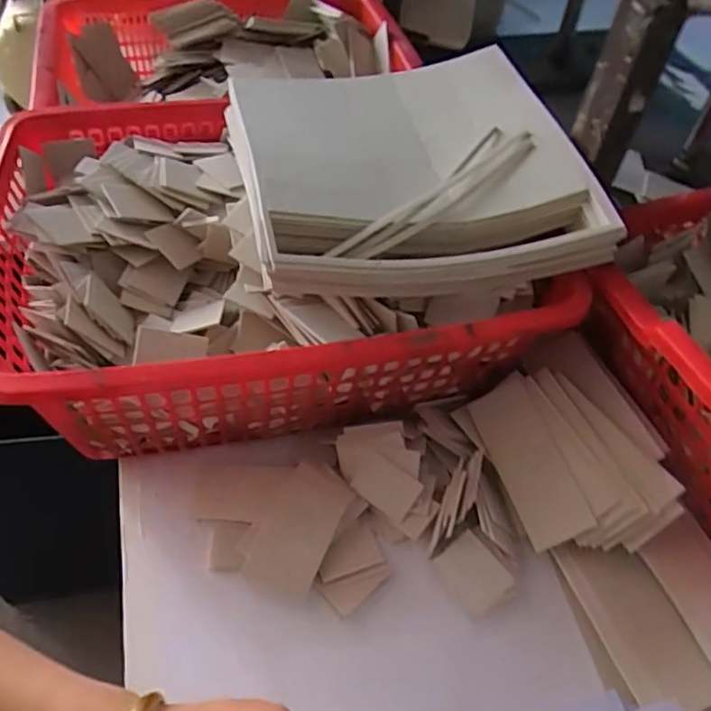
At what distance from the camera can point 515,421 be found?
529mm

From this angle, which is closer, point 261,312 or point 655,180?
point 261,312

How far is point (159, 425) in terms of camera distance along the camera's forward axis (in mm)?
485

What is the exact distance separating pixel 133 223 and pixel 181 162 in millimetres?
88

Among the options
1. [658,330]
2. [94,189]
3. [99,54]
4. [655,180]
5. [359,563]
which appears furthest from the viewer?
[99,54]

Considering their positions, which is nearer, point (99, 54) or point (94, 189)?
point (94, 189)

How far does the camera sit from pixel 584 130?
0.505 meters

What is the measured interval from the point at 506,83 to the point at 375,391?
0.313 metres

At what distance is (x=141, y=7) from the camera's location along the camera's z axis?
2.762ft

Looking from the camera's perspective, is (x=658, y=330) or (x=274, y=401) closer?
(x=658, y=330)

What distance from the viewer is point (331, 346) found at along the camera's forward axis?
1.416 feet

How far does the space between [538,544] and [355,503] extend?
0.494ft

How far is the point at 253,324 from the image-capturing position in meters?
0.520

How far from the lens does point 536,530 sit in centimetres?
49.1

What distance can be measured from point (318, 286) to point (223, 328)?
0.344 feet

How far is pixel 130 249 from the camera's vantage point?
53.4cm

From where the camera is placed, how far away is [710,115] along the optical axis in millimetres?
687

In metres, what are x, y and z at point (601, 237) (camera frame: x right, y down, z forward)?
(0.192, -0.092, 0.477)

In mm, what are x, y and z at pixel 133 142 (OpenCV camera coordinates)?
(-217, -209, 595)

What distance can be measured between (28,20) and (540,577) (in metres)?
2.007

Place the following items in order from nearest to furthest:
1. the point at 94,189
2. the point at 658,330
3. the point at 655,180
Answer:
the point at 658,330 → the point at 94,189 → the point at 655,180

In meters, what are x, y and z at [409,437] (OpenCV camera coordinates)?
(0.047, 0.072, 0.535)

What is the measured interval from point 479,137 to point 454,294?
0.499 ft
